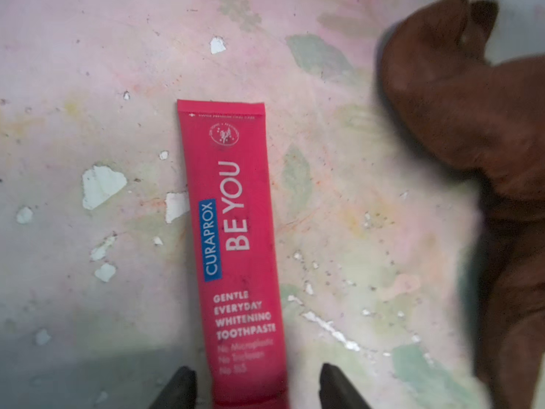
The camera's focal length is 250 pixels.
- Vertically, in the tool's frame, how far is it from the tool tip's line to the brown cloth at (513, 120)?
(1) up by 8 cm (2) down by 8 cm
- 1
- Check the distance from my fingertips to the red toothpaste tube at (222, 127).
(1) 44 cm (2) 10 cm (3) 5 cm (4) 21 cm
- 2
- Right or left: which way to slide the gripper toward the brown cloth at (513, 120)?
(1) left (2) right
- 2
- Would a 3.4 cm advance of the TCP along its approach vector fall short of the brown cloth at (513, 120)?
(1) No (2) Yes
- 2
